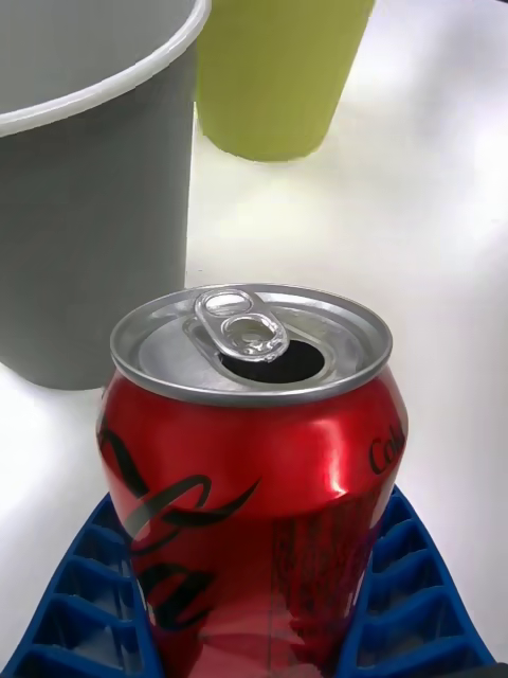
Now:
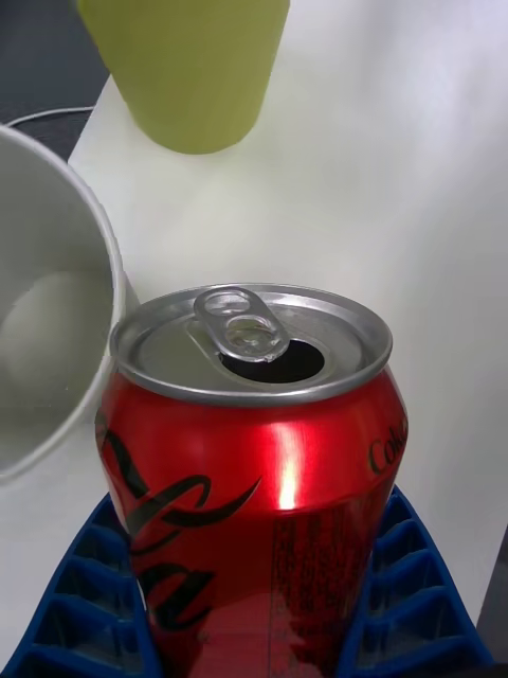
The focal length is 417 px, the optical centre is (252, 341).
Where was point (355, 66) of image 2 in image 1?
[416, 121]
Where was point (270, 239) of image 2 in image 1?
[334, 238]
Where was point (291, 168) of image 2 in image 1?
[357, 184]
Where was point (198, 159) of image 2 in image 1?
[262, 166]
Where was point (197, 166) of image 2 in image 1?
[261, 171]
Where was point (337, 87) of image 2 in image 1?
[400, 133]
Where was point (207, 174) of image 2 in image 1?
[271, 178]
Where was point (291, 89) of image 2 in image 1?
[357, 129]
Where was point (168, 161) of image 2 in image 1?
[232, 164]
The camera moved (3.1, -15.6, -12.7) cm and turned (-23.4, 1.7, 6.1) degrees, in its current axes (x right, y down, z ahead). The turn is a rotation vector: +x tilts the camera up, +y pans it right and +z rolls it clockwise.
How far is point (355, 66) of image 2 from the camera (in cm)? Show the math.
Match in image 1: (416, 121)
Lens distortion: small
With the camera's turn undone = (416, 121) rotated by (23.4, -1.7, -6.1) degrees = (422, -198)
Shift in y = -198 - 66 = -264 px
Pixels from centre = -198 - 341 = -539 px
Depth = (focal length * move down - pixels from centre * move ahead) / shift = (417 * (-15.6) - (-539) * (-12.7)) / (-264) = (-6505.2 - 6845.3) / (-264) = -13350.5 / (-264) = 50.6 cm
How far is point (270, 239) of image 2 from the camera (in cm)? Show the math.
Match in image 1: (334, 238)
Lens distortion: small
With the camera's turn undone = (334, 238) rotated by (23.4, -1.7, -6.1) degrees = (314, 15)
Shift in y = 15 - 239 = -224 px
Pixels from centre = 15 - 341 = -326 px
Depth = (focal length * move down - pixels from centre * move ahead) / shift = (417 * (-15.6) - (-326) * (-12.7)) / (-224) = (-6505.2 - 4140.2) / (-224) = -10645.4 / (-224) = 47.5 cm
